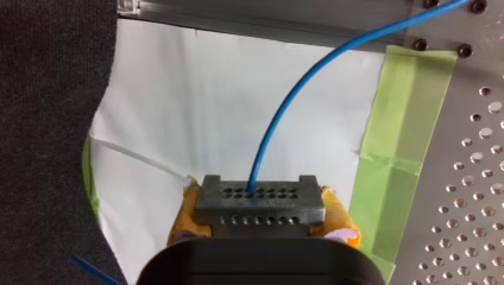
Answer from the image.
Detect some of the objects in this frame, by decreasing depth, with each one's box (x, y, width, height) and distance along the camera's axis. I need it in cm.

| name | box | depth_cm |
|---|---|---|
| green tape | [82, 137, 17, 83] | 54.1 |
| white paper sheet | [90, 20, 294, 263] | 40.5 |
| dark grey fabric | [0, 0, 125, 284] | 36.9 |
| perforated metal panel | [391, 1, 113, 284] | 30.0 |
| green tape | [349, 46, 107, 235] | 28.1 |

